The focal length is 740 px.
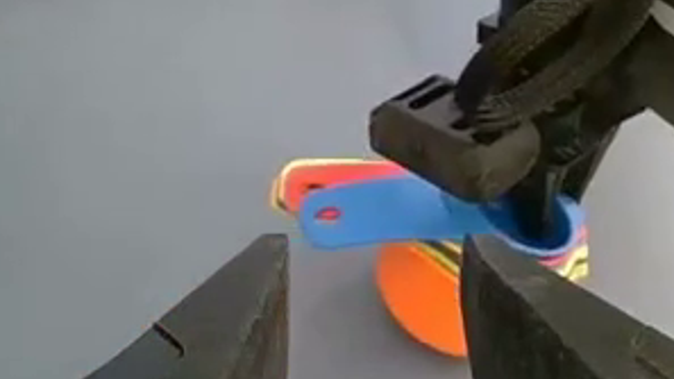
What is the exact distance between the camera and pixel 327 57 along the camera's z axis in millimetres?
541

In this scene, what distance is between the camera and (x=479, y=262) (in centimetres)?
10.0

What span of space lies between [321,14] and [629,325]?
1.722 feet

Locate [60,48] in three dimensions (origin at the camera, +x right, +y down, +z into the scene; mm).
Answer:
(-194, -99, 518)

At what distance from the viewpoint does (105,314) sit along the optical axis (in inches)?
14.52

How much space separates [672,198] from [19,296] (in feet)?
1.252

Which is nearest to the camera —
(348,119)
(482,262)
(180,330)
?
(180,330)

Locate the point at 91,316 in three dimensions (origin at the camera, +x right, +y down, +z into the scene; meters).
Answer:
(-0.120, 0.062, 0.367)

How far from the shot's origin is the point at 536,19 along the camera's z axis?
239 millimetres

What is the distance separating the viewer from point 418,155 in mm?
256

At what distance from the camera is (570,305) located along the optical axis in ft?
0.276

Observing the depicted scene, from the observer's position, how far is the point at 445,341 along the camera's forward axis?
0.355 m

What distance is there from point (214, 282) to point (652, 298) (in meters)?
0.372

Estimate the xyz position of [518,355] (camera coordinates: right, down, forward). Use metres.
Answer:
(0.021, 0.019, 0.087)

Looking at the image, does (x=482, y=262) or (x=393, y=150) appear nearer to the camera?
(x=482, y=262)

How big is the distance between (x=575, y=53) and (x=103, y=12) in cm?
41.2

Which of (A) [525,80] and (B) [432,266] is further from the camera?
(B) [432,266]

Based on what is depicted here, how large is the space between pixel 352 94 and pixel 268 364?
0.438 metres

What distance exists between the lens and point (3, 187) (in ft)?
1.383

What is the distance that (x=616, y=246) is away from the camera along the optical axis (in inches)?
17.06

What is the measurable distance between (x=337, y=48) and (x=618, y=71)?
0.311m

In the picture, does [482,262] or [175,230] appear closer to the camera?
[482,262]

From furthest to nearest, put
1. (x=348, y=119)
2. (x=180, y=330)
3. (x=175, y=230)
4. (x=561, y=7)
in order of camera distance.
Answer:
1. (x=348, y=119)
2. (x=175, y=230)
3. (x=561, y=7)
4. (x=180, y=330)
